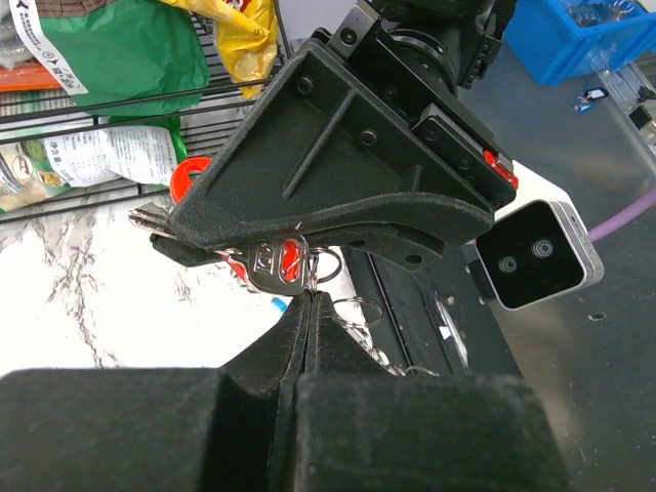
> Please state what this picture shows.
The picture shows a close view of black robotic grippers working with small metal rings and key-like pieces above a white marbled surface, with packaged goods nearby.
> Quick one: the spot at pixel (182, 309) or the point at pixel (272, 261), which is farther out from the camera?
The spot at pixel (182, 309).
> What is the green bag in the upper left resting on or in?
The green bag is in a black wire rack.
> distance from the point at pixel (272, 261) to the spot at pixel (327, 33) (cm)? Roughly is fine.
Roughly 9 cm.
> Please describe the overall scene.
A large black robotic gripper extends across the middle of the view, with metal rings and small red and black items near its tip, while dark gripper fingers occupy the bottom edge. On the left, colorful packages sit in a black wire rack beside a white marbled surface. On the right, there is a dual-lens camera device, a purple cable and a blue bin over a grey floor.
